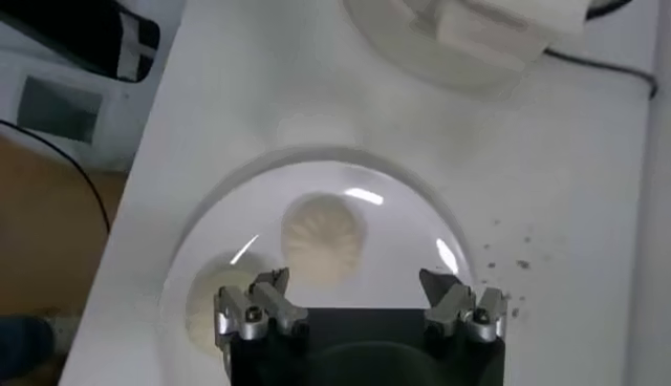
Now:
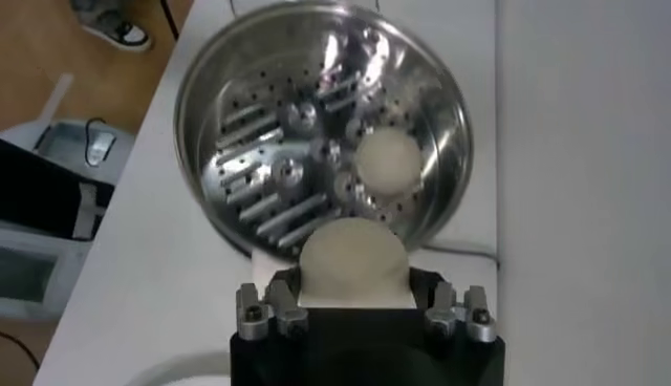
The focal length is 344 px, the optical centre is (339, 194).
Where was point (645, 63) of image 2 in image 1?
out of view
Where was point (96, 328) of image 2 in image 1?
[199, 104]
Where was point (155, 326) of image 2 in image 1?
[266, 110]
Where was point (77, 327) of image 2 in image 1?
[176, 100]
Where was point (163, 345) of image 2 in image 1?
[275, 132]
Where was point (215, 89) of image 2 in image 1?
out of view
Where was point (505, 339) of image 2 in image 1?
[645, 176]
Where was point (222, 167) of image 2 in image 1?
out of view
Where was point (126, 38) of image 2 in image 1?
out of view
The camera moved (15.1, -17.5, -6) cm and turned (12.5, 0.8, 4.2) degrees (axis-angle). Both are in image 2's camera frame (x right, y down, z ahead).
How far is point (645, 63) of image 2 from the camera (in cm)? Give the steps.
Same point in image 1: out of view, so can't triangulate
Estimated depth ≈ 36.9 cm
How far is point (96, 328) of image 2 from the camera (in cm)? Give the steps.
Same point in image 1: (199, 104)
Lens distortion: small
With the camera's turn undone = (199, 104) rotated by (-12.5, -0.8, -4.2) degrees = (194, 191)
Shift in y = 191 − 328 = -137 px
Pixels from centre = 191 − 194 = -3 px
Depth = (focal length × move down − pixels from centre × move ahead) ÷ shift = (344 × (-17.5) − (-3) × (-6)) ÷ (-137) = (-6020 − 18) ÷ (-137) = -6038 ÷ (-137) = 44.1 cm
